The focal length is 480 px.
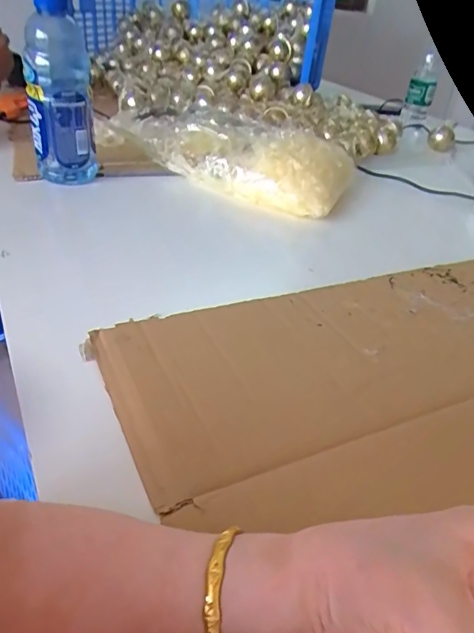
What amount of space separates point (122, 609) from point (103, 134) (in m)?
0.884

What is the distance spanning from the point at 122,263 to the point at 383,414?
70.9 cm

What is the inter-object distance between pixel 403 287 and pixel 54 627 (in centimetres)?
47.3

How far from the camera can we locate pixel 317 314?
0.495 meters

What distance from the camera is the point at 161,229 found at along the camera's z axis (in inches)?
35.39

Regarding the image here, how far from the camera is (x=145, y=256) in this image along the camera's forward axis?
962 mm

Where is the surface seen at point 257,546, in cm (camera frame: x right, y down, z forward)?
(0.9, 10.1, 21.3)

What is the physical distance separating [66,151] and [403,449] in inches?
24.25

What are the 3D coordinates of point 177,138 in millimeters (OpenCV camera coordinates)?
(-96, -284, 776)

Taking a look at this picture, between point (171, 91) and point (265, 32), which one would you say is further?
point (265, 32)

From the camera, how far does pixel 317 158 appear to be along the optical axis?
2.387 ft

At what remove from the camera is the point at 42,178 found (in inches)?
29.40

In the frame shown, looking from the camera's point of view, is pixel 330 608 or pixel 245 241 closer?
pixel 330 608

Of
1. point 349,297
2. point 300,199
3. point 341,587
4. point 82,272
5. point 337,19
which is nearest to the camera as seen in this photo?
point 341,587

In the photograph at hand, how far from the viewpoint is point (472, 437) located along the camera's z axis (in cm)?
37.4

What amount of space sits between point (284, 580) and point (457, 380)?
29.3cm

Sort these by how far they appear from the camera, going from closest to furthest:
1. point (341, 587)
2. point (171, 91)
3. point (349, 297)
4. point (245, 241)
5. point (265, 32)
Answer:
point (341, 587) < point (349, 297) < point (245, 241) < point (171, 91) < point (265, 32)

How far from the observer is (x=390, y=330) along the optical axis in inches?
18.82

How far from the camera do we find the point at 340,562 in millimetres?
189

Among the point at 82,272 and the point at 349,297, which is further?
the point at 82,272

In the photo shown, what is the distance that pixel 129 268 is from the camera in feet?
3.227

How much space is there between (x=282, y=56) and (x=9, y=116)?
2.193 feet

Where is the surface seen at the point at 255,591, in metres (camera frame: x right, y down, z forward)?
(0.008, 0.110, 0.194)
